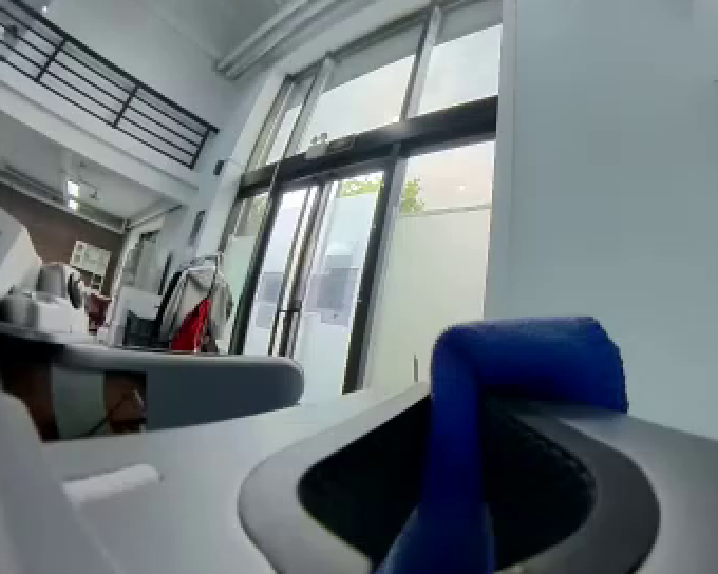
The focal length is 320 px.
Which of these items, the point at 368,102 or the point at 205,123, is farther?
the point at 205,123

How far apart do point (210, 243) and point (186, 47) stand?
3.215 metres

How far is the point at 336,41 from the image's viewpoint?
338.8 centimetres

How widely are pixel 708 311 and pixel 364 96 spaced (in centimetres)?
332.8

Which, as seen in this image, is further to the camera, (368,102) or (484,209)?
(368,102)

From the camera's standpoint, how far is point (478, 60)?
202.4 centimetres

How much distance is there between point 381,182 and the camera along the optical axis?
2.249 meters

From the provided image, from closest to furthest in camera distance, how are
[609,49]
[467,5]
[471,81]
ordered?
[609,49], [471,81], [467,5]

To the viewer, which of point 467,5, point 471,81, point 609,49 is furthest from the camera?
point 467,5

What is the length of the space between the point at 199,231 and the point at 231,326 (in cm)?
135.7

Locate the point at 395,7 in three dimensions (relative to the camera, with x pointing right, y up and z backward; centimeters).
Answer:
(20.8, 299.1, -268.6)

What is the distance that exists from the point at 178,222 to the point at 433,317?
438.1cm

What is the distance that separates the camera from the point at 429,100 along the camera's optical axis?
225.3cm

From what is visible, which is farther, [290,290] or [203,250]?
[203,250]

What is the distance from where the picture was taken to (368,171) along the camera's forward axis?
2.428 metres

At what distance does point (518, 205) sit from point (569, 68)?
0.830 metres

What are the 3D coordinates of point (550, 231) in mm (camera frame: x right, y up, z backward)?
(765, 212, -1123)

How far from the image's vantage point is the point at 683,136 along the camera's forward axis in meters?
0.742

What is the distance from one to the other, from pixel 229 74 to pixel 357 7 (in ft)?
9.147

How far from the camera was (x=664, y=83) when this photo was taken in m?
0.791

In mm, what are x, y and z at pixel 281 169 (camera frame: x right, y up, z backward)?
(-840, 1181, -3271)

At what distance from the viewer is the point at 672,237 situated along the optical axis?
77.4 cm

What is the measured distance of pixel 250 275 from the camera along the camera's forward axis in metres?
3.195
